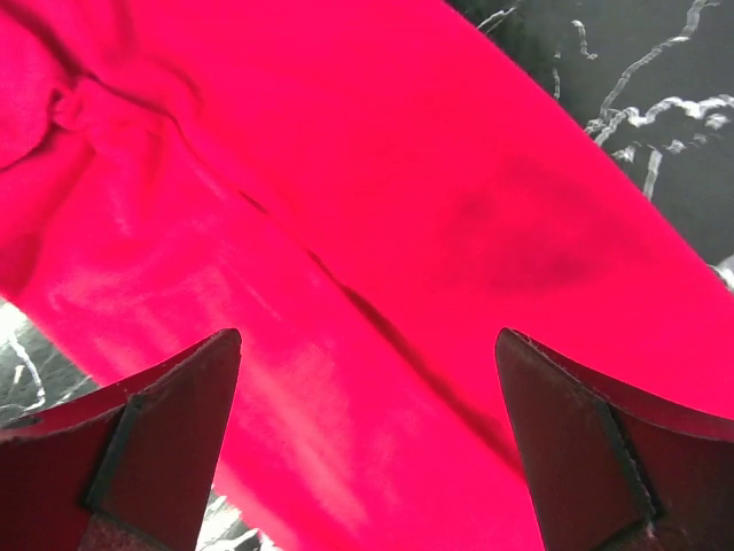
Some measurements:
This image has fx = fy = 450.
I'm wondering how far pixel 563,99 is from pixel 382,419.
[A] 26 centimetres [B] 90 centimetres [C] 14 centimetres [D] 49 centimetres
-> C
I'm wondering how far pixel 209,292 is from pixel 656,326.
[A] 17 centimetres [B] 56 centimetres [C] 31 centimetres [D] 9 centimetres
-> A
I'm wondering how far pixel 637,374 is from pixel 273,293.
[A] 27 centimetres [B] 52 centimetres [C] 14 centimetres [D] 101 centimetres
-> C
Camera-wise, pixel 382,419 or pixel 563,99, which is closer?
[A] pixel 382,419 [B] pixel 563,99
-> B
